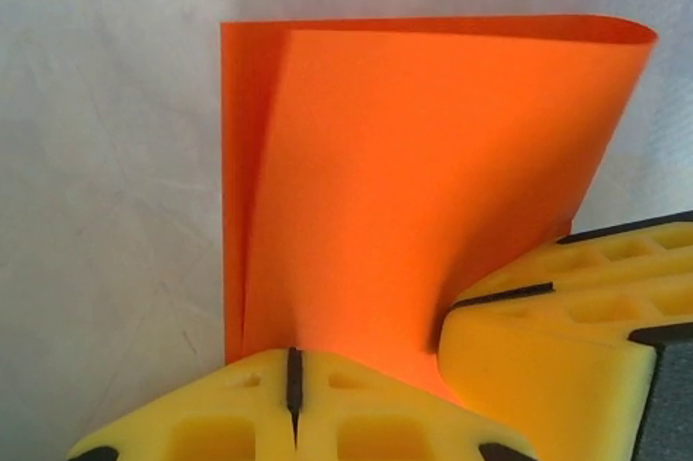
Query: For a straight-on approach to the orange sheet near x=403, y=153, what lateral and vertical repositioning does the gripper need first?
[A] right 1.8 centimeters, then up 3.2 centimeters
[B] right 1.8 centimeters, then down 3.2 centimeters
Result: [A]
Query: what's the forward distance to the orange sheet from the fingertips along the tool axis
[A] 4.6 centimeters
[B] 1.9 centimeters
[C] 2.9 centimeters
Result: [B]
